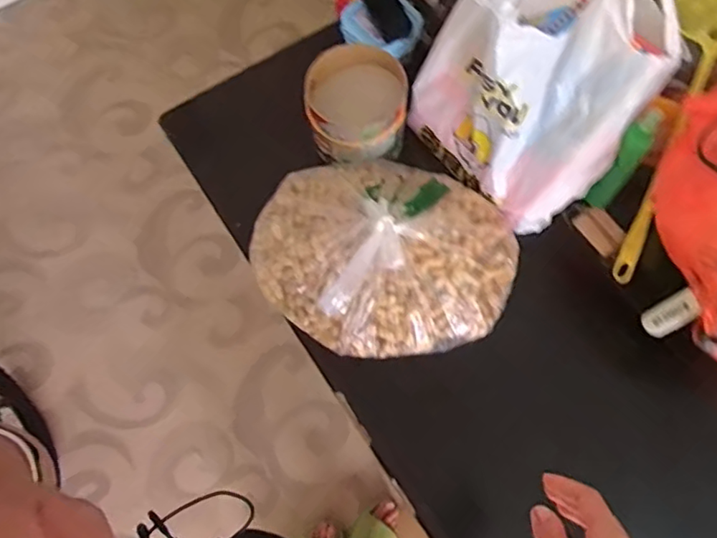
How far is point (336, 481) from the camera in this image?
1.397 m

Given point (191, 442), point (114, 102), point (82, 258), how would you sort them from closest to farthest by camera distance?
point (191, 442)
point (82, 258)
point (114, 102)

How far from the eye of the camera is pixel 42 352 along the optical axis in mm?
1487

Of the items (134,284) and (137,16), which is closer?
(134,284)

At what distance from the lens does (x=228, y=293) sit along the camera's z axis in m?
1.586

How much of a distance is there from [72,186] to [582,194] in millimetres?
1385

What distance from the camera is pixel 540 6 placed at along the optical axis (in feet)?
2.398

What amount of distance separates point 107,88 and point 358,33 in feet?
4.077

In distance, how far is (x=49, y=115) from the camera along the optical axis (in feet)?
5.911

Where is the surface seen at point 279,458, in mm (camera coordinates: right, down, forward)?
(-199, 476, 1418)

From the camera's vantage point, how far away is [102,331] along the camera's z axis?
1.536 m

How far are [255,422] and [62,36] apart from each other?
137.4 cm

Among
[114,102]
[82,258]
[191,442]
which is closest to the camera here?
[191,442]

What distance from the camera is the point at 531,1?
0.728 meters

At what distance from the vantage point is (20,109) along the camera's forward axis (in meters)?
1.760

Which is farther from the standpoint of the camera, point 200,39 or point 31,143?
point 200,39

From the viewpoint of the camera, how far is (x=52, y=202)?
1.579 meters

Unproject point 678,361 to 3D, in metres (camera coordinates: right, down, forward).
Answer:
(0.479, 0.139, 0.846)

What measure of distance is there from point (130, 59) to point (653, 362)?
177.0 cm

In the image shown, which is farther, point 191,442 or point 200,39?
point 200,39

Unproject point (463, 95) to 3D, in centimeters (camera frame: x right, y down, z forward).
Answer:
(15.3, -25.4, 82.5)

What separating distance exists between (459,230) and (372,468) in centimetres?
81.2

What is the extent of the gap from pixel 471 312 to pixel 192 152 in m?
0.571
